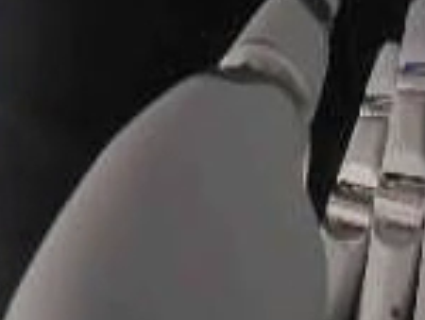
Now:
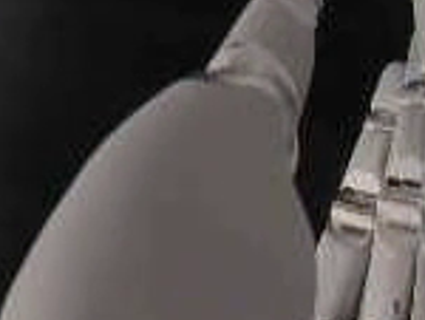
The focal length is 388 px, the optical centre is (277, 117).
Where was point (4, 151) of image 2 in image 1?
[39, 102]
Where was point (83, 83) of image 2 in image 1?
[101, 6]
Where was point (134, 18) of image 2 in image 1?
out of view
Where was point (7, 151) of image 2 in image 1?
[42, 101]
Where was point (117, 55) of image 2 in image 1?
out of view
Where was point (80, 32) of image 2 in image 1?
out of view
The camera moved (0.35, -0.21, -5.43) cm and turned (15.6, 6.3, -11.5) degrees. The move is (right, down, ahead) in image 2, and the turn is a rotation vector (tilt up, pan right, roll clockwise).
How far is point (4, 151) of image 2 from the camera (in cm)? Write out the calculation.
In image 1: (39, 102)
Lens distortion: too large to triangulate
Depth by eye ≈ 86.8 cm
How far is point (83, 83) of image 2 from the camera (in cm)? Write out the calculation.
In image 1: (101, 6)
Lens distortion: too large to triangulate
Depth by eye ≈ 82.9 cm
